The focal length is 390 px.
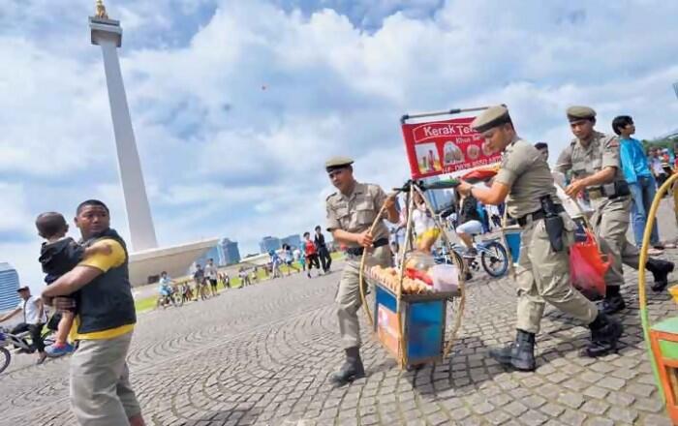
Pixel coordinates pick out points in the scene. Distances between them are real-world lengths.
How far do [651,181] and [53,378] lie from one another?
9645 mm

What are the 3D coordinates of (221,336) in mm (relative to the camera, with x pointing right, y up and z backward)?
(-2154, -2260, -7145)

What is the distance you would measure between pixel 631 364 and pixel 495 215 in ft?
52.6

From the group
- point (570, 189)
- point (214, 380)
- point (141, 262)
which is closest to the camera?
point (570, 189)

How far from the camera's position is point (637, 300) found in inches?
157

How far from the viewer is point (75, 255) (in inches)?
95.2

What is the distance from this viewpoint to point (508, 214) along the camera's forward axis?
349 centimetres

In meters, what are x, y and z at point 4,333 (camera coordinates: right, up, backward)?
(-7.32, -2.64, -8.54)

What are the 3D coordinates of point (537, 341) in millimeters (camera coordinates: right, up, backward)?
(1768, -1145, -3484)

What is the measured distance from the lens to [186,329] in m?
8.97

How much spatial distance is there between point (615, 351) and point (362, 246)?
82.4 inches

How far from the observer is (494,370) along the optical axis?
123 inches

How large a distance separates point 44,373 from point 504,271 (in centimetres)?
861

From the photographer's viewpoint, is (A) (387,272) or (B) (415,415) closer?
(B) (415,415)

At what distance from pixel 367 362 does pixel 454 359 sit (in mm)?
888

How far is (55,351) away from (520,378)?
9.34 metres

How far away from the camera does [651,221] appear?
1723 millimetres

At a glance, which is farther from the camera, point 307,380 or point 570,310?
point 307,380

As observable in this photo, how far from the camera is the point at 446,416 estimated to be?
101 inches

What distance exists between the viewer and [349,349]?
3.49 metres

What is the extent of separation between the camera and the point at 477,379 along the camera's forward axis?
302cm

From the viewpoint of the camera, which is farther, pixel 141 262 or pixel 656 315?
pixel 141 262

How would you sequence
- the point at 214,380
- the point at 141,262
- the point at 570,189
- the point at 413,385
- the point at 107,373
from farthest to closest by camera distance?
the point at 141,262, the point at 214,380, the point at 570,189, the point at 413,385, the point at 107,373
